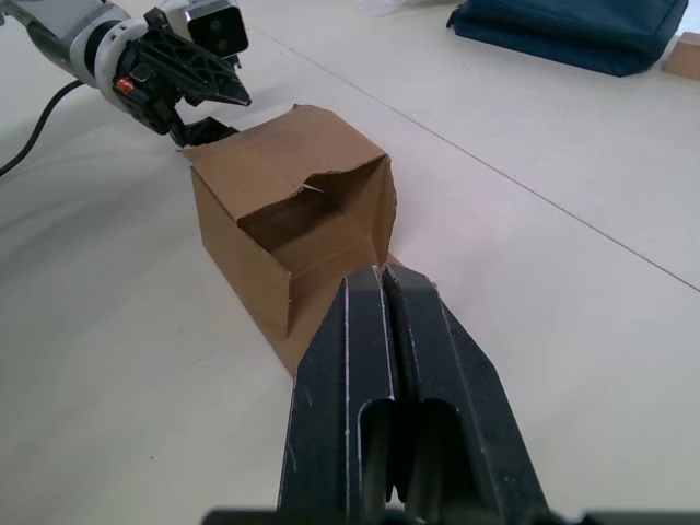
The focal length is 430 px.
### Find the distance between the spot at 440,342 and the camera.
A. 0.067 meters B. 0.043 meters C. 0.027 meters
A. 0.067 meters

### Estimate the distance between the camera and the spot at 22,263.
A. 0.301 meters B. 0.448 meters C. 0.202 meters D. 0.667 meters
A. 0.301 meters

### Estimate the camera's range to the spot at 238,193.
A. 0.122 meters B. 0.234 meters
B. 0.234 meters

